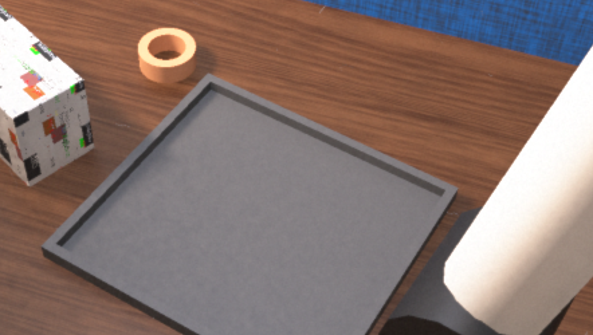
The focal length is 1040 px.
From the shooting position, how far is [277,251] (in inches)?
30.10

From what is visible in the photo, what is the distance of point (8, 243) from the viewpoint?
0.77 meters

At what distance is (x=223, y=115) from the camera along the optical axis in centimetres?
85.0

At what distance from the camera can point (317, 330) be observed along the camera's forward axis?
28.45 inches

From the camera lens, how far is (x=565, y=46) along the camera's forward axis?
1.22 m

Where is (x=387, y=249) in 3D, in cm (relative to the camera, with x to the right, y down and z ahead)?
(6.7, 6.0, 76.8)

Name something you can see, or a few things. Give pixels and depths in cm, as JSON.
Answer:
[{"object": "box", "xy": [10, 89], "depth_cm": 75.9}, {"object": "tray", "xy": [256, 235], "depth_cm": 77.3}]

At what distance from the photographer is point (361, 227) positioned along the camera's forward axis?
0.78 metres

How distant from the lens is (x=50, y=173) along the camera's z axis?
0.81 metres

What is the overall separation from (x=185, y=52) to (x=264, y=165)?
0.426ft

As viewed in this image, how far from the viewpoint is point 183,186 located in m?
0.80

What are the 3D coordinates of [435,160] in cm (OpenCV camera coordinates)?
(11.1, -0.6, 83.1)
